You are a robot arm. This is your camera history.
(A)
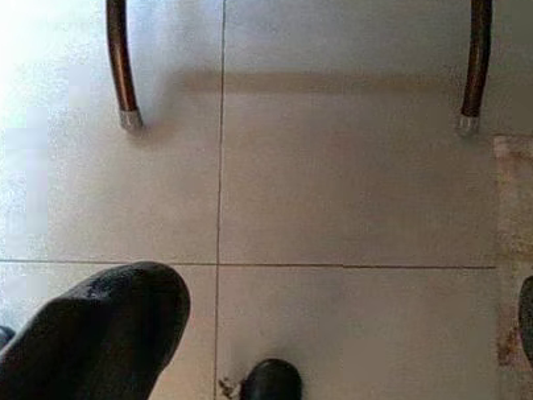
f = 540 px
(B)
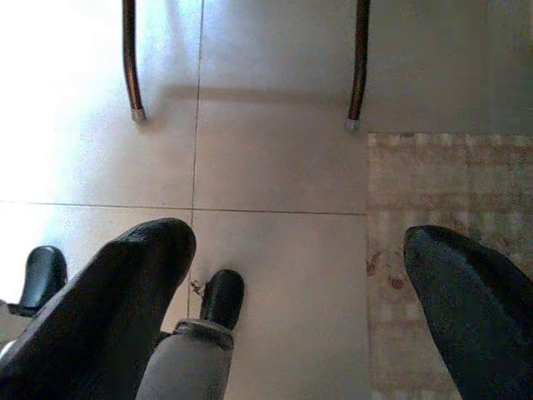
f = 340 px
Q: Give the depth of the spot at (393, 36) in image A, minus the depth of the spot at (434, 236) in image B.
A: 60.9 cm
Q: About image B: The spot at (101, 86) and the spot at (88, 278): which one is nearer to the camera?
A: The spot at (88, 278)
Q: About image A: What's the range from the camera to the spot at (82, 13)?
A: About 73.4 cm
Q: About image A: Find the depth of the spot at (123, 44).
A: About 62.1 cm
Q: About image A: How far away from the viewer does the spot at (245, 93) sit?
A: About 70.1 cm
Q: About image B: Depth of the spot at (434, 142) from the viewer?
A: About 69.9 cm
